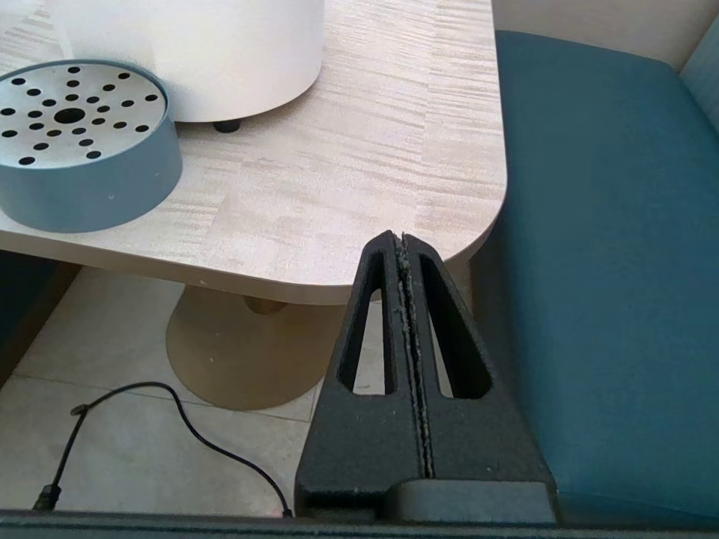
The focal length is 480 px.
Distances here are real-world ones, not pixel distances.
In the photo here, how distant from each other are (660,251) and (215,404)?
776 millimetres

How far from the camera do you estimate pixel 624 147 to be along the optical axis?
2.708ft

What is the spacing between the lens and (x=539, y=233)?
68.2 centimetres

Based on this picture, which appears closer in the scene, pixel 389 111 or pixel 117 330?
pixel 389 111

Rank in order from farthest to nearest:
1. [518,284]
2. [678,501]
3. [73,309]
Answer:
1. [73,309]
2. [518,284]
3. [678,501]

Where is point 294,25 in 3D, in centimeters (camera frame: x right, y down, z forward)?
(-4.5, -17.0, 33.5)

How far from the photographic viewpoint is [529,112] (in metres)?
0.886

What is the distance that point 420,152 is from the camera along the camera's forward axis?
33.9 cm

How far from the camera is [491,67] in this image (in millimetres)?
419

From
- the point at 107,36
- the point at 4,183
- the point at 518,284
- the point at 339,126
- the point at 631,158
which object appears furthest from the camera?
the point at 631,158

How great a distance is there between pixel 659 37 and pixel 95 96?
1.266 meters

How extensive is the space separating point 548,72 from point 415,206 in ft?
2.797

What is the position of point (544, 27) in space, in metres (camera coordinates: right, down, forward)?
(0.458, -0.599, 1.193)

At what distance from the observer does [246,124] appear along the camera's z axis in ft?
1.210

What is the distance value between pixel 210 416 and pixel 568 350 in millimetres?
630

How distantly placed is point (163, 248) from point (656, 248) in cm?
66.2

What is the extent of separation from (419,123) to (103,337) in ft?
2.727

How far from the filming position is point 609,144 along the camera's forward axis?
32.70 inches

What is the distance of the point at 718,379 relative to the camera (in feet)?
1.817

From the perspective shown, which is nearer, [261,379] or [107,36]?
[107,36]

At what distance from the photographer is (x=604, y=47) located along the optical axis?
1166 mm

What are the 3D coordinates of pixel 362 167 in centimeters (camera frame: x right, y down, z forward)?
(0.2, -7.0, 32.9)

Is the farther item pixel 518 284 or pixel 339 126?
pixel 518 284
